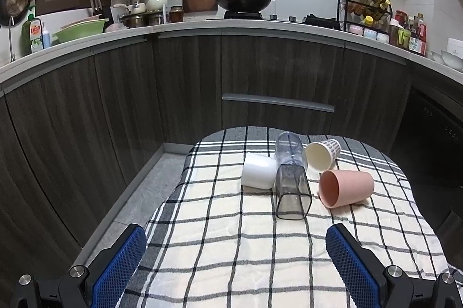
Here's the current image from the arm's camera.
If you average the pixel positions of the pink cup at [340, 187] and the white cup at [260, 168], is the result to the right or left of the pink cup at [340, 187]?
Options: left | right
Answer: left
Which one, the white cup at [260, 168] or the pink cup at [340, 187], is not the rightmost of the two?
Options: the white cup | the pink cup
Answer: the white cup
